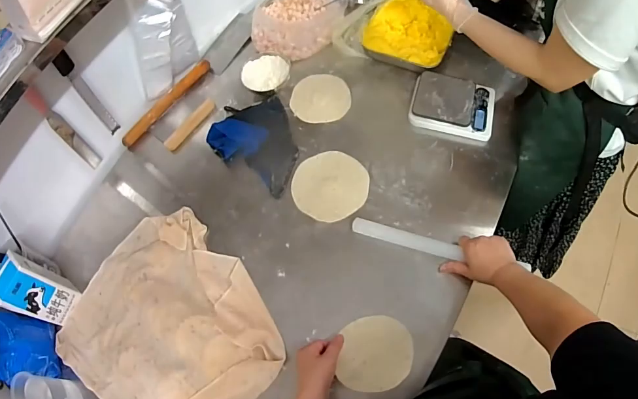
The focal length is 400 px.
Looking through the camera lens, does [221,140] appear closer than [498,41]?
No

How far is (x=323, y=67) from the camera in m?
0.910

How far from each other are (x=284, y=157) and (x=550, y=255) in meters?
0.812

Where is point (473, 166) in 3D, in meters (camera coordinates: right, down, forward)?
(0.305, -0.062, 0.751)

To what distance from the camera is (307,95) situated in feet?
2.859

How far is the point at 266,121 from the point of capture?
32.27 inches

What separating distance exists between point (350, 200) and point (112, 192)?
1.788 ft

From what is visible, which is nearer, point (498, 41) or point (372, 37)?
point (498, 41)

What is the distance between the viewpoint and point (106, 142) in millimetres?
811

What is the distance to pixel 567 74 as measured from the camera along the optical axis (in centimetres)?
50.5

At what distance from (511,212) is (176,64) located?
2.835ft

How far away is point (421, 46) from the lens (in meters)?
0.854

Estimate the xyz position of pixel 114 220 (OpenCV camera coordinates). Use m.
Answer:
(-0.460, 0.061, 0.822)

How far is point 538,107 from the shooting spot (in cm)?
64.6

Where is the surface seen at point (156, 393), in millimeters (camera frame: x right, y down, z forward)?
(-302, 355, 627)

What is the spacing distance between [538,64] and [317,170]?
45.3 centimetres

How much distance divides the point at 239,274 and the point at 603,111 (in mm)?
707

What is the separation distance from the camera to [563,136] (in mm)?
622

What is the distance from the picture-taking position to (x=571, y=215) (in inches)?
31.94

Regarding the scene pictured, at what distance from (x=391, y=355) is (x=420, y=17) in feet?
2.481
